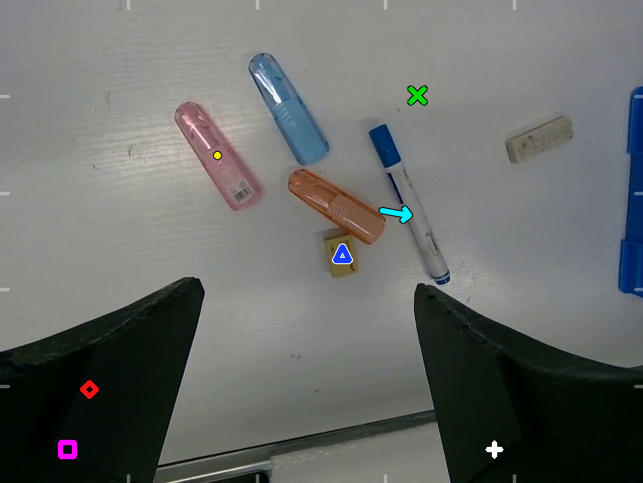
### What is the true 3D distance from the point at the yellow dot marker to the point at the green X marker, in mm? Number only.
161

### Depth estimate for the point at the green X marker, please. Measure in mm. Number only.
309

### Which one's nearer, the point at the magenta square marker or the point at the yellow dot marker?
point at the magenta square marker

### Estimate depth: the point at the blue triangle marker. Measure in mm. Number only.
319

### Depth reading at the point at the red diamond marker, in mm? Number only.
80

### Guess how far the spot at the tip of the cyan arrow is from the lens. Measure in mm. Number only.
322

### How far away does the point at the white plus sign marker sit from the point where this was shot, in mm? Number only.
81

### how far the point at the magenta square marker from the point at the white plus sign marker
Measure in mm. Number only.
84

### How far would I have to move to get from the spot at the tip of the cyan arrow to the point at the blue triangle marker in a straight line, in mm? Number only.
63

